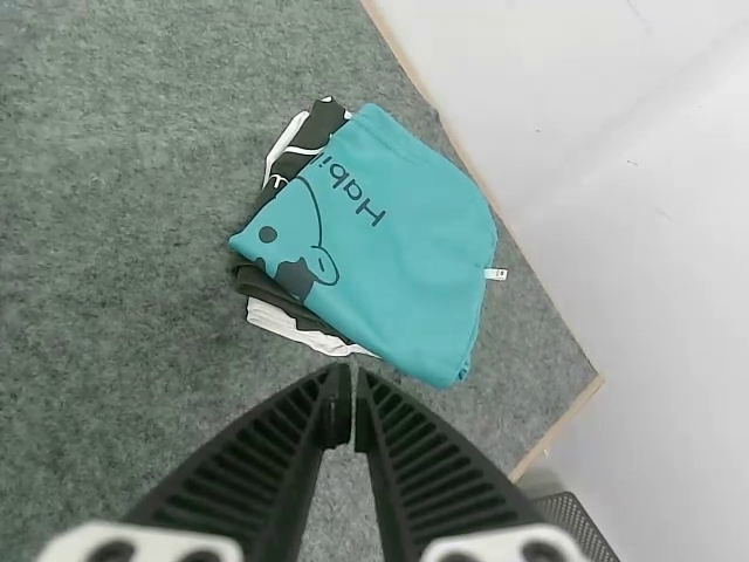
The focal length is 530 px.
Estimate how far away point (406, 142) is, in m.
0.364
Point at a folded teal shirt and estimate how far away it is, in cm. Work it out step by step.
Position in the image: (380, 246)
Edges: (300, 173), (479, 313)
Size in pixels = √((479 - 300)² + (313 - 173)²) = 227 px
Real size ≈ 13.9 cm
Distance from the camera = focal length × real size / size in pixels = 530 × 13.9 / 227 = 32.5 cm
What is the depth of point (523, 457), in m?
0.390
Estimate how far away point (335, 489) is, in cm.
29.9
